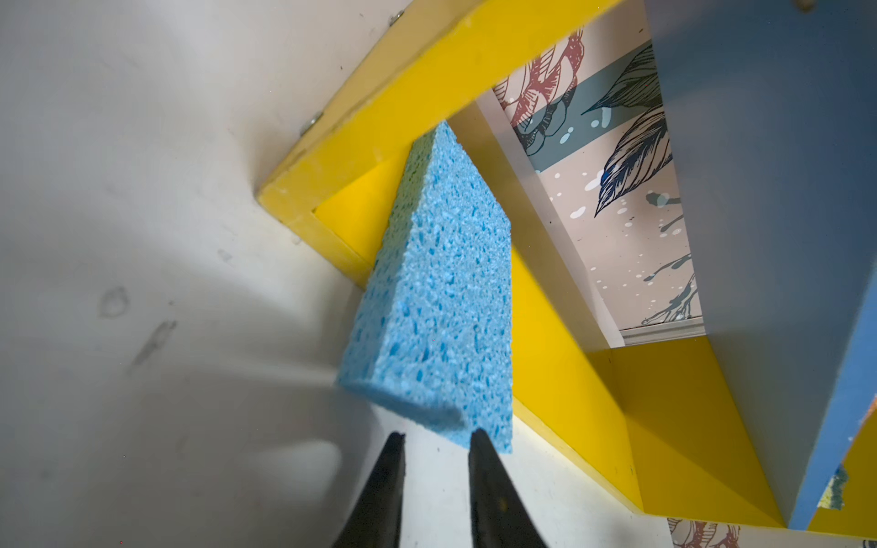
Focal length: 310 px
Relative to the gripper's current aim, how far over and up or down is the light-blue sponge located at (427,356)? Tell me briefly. Go 0.003 meters to the left and 0.023 meters up.
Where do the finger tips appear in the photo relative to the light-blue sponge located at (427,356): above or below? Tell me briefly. The finger tips appear below the light-blue sponge located at (427,356) in the photo.
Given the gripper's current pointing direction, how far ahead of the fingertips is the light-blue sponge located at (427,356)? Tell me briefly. Roughly 0.010 meters ahead of the tips.
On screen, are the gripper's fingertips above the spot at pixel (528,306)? No.
